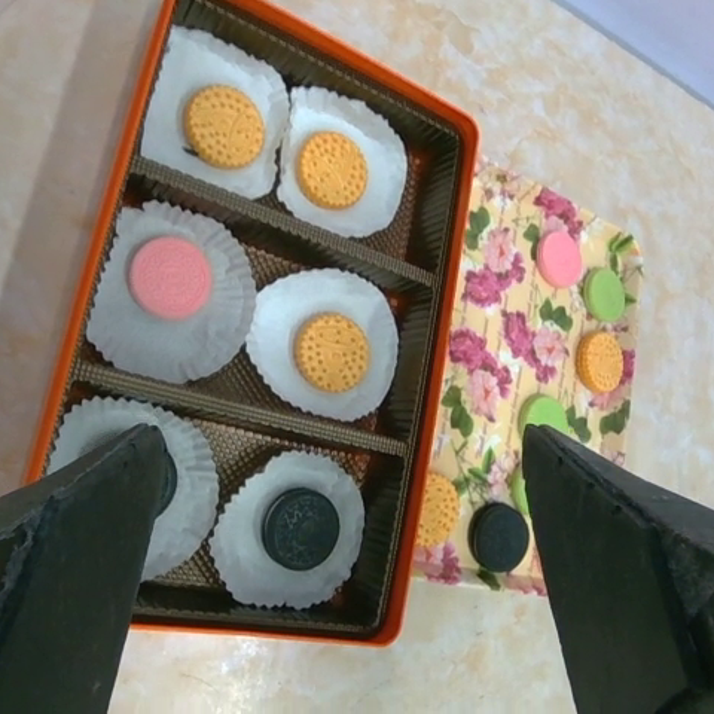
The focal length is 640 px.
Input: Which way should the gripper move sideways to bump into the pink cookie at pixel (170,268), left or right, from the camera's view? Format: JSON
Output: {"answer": "left"}
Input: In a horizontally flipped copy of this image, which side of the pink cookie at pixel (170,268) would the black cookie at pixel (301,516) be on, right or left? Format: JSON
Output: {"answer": "left"}
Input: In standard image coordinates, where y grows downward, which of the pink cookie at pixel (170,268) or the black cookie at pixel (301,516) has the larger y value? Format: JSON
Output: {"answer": "the black cookie"}
